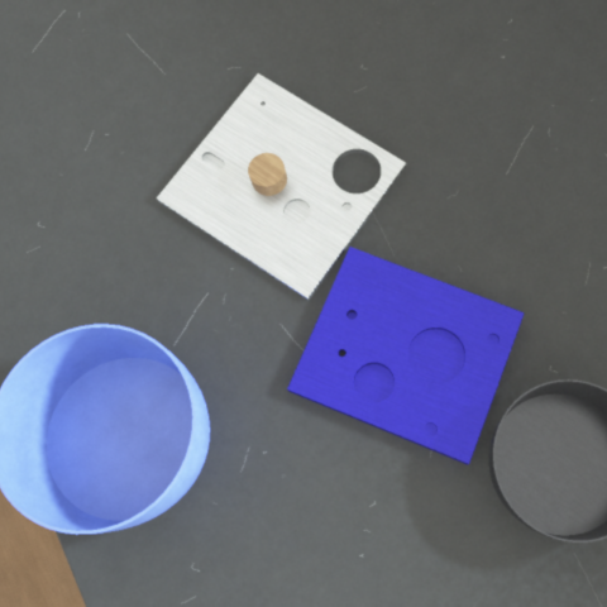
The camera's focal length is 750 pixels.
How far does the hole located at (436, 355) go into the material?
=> ~6 mm.
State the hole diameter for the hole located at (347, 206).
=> ~9 mm.
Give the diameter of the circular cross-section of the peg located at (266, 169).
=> ~33 mm.
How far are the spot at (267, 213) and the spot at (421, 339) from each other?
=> ~178 mm.
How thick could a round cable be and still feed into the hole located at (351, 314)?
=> ~9 mm.
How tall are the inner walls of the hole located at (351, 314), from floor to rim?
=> ~9 mm.
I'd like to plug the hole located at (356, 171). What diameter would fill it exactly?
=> ~45 mm.
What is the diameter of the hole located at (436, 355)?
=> ~48 mm.
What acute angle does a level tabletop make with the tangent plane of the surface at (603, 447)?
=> ~0 degrees.
